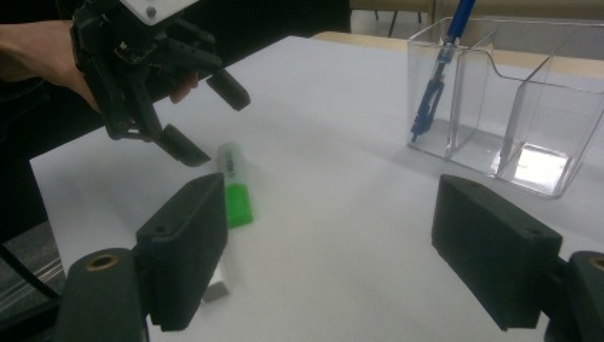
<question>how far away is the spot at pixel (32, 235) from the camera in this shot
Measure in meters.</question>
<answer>Around 1.348m</answer>
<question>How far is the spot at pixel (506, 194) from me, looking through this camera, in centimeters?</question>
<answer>Around 23.7cm</answer>
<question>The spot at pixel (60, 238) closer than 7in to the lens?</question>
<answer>No</answer>
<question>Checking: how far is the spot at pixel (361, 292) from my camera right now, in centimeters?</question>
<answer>Around 20.0cm</answer>
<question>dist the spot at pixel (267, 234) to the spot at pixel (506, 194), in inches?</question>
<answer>Around 7.5in</answer>
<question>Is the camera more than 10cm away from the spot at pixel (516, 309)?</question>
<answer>No</answer>
